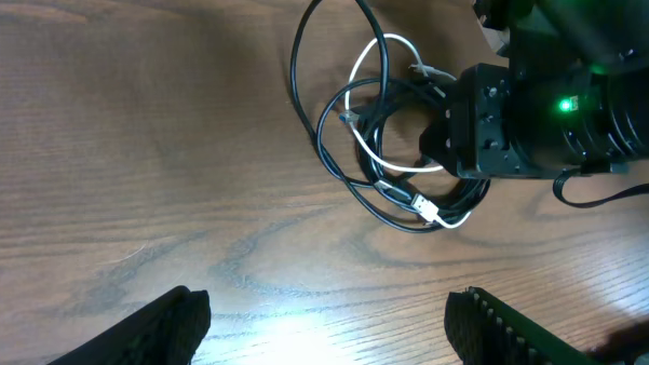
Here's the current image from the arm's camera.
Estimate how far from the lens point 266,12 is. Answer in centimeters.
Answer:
Approximately 31.5 centimeters.
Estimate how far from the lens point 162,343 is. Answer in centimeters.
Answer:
Approximately 7.7 centimeters.
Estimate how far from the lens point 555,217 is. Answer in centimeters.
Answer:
Approximately 36.7 centimeters.
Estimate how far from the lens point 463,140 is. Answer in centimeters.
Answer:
Approximately 20.9 centimeters.
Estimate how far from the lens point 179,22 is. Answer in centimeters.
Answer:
Approximately 29.6 centimeters.
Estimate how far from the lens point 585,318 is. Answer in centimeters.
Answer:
Approximately 36.4 centimeters.
